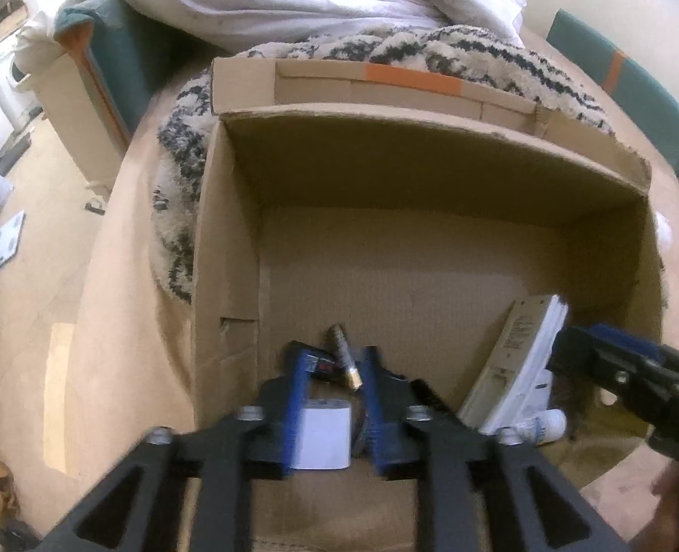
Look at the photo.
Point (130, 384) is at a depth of 7.4 inches.
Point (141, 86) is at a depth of 12.5 inches.
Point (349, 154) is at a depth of 5.7 inches.
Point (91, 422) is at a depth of 6.6 inches.
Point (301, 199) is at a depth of 7.9 inches.
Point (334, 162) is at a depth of 6.0 inches.
